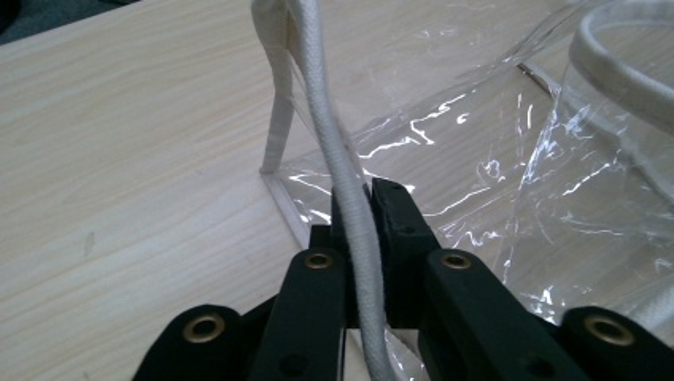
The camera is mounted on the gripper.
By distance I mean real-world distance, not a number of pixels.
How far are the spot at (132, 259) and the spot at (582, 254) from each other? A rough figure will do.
12 in
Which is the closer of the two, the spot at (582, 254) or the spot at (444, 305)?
The spot at (444, 305)
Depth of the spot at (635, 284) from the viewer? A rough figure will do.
9 in
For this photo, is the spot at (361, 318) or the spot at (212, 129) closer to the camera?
The spot at (361, 318)
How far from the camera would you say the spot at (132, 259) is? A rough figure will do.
9 in
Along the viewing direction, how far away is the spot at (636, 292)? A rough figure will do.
9 in
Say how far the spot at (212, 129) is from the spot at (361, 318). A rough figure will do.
9 in
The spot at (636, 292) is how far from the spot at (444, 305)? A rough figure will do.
9 in
